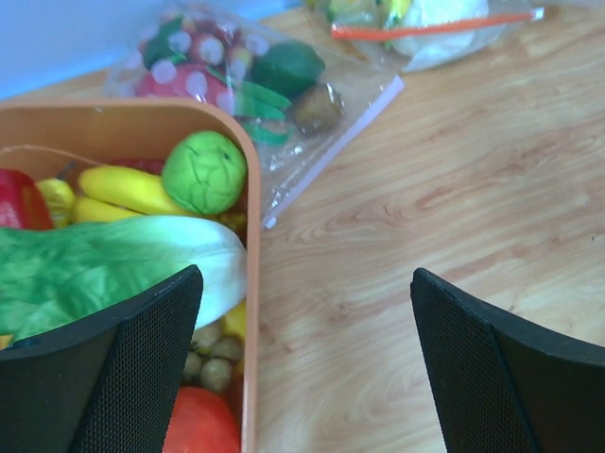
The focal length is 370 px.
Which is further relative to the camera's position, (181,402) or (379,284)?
(379,284)

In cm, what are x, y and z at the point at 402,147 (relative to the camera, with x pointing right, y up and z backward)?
(12.1, 10.6, -47.9)

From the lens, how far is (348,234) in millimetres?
450

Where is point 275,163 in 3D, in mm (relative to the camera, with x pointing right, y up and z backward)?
(-40, 79, -444)

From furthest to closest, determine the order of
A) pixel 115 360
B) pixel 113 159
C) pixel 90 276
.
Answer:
pixel 113 159
pixel 90 276
pixel 115 360

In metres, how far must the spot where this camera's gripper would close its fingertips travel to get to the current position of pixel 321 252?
0.296

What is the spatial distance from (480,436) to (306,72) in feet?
1.429

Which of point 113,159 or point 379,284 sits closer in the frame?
point 113,159

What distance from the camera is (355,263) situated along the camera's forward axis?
441 millimetres

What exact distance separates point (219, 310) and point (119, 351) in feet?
0.655

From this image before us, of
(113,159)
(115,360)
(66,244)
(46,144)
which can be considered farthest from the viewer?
(113,159)

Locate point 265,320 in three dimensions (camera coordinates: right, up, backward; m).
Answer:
(-0.050, -0.105, -0.425)

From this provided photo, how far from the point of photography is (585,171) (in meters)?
0.469

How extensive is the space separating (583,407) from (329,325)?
37.6cm

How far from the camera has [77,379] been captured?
0.227ft

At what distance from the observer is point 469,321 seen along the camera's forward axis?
96 mm

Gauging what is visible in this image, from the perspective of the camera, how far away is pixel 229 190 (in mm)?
300

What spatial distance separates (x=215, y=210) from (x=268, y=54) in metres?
0.220

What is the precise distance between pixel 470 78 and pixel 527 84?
7.8 centimetres

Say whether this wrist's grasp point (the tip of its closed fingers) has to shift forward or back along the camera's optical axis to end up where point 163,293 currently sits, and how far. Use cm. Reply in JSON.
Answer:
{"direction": "back", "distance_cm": 3.6}

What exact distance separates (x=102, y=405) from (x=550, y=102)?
0.598 metres

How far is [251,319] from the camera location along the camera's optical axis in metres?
0.261

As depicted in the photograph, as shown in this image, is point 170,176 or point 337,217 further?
point 337,217

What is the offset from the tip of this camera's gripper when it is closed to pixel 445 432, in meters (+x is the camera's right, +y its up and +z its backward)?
(0.043, -0.043, 0.036)

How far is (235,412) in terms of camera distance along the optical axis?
0.906 feet

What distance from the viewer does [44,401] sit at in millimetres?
61

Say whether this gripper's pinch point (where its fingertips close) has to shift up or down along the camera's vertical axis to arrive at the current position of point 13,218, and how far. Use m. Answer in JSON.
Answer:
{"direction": "up", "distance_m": 0.029}
